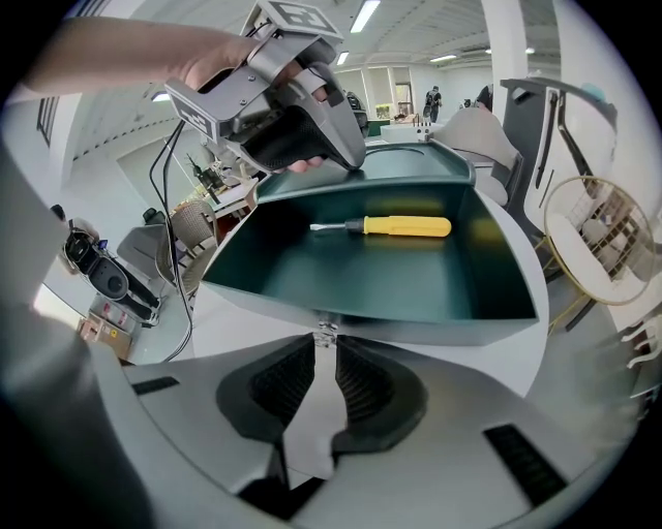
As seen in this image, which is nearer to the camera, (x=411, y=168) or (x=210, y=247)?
(x=411, y=168)

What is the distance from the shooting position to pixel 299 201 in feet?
0.62

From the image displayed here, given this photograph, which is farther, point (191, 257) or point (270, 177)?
point (191, 257)

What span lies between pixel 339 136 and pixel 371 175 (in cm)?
5.3

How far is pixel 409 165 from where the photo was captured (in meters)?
0.15

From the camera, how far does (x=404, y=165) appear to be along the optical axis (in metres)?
0.15

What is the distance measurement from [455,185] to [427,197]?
3.1cm

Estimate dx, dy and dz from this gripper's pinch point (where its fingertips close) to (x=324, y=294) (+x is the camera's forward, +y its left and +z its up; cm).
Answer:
(4.2, -0.4, 1.9)

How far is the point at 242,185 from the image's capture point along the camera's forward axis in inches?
54.61

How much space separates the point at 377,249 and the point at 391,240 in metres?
0.02

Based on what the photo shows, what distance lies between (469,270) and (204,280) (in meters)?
0.26

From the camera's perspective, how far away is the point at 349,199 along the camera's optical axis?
0.552 feet

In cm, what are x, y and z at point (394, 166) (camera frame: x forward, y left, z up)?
(15.7, -7.7, 10.7)

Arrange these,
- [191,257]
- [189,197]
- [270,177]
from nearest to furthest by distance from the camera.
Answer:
[270,177] < [191,257] < [189,197]

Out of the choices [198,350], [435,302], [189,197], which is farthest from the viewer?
[189,197]

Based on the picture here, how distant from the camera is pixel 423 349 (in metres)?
0.11

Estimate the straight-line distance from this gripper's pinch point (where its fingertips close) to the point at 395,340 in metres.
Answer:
0.06

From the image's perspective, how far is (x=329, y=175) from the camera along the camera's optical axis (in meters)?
0.18

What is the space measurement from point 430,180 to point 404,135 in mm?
4068

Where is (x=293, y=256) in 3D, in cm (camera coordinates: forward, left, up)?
(19.5, 4.4, 0.4)

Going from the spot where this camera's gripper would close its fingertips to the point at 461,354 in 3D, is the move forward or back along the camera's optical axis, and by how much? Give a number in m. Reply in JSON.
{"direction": "back", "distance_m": 0.020}

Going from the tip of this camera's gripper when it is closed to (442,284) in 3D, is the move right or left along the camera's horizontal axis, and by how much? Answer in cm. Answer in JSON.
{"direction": "right", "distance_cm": 10.8}

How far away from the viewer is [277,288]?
170 mm

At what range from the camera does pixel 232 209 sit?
1235 millimetres

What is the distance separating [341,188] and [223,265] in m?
0.15

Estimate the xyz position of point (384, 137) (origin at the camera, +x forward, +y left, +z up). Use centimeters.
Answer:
(315.0, -139.5, 300.8)

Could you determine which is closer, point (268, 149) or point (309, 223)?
point (268, 149)
